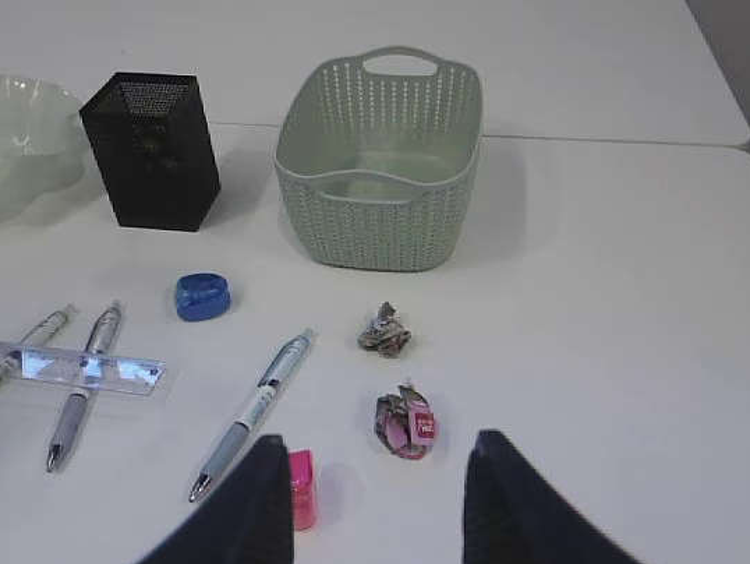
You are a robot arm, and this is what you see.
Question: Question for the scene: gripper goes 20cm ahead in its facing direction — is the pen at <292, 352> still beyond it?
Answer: yep

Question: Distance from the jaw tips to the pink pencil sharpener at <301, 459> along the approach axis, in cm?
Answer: 21cm

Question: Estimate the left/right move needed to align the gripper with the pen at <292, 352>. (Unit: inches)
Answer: 2in to the left

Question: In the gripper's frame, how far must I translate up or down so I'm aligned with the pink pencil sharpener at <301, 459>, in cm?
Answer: 16cm down

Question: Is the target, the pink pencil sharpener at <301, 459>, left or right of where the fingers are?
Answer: left

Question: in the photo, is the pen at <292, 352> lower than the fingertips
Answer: nope

